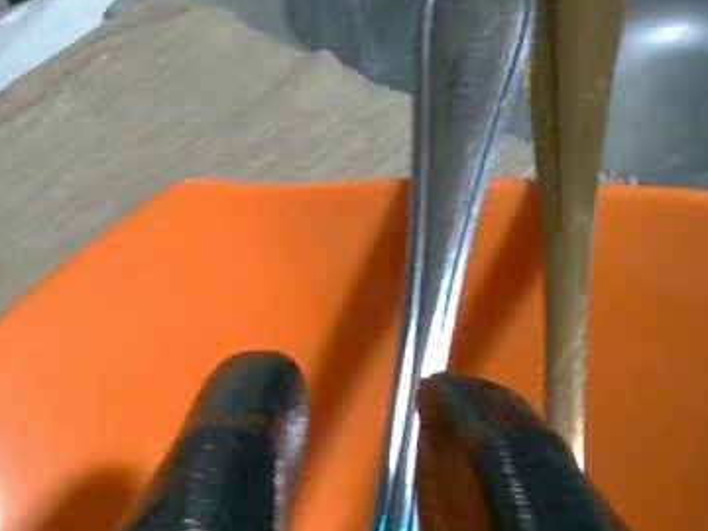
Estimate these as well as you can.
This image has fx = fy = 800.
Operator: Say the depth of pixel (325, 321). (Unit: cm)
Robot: 13.9 centimetres
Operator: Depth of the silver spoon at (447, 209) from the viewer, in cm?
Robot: 13.1 centimetres
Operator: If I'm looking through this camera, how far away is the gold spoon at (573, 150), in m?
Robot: 0.133 metres
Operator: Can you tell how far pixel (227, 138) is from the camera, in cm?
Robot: 27.3 centimetres
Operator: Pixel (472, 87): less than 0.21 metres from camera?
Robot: yes
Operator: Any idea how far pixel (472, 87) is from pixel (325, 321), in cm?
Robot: 4.7 centimetres
